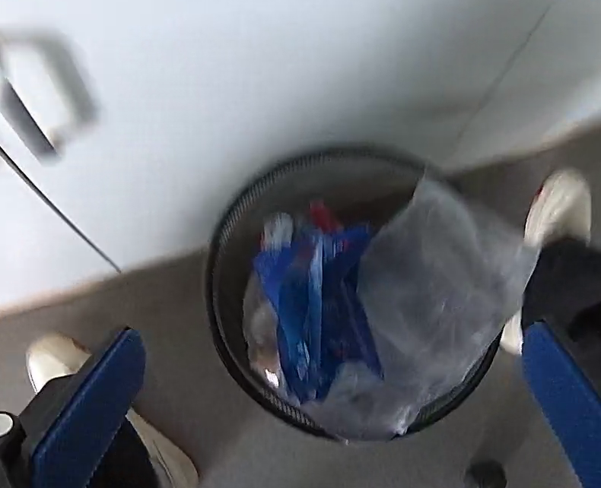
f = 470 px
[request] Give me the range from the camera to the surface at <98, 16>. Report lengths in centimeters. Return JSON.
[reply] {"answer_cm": 18.4}
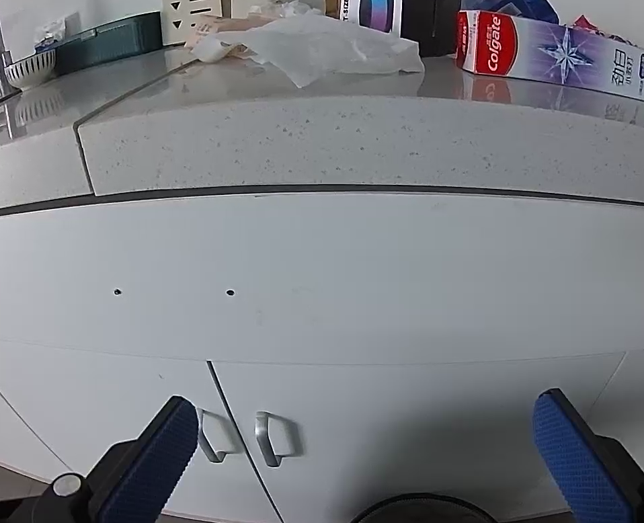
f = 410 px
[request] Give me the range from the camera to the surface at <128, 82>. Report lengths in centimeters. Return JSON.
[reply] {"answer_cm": 31.9}
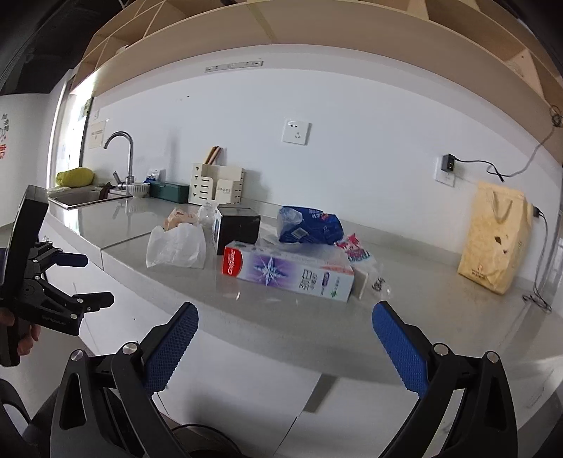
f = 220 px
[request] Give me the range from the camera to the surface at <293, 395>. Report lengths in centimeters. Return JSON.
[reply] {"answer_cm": 27.1}
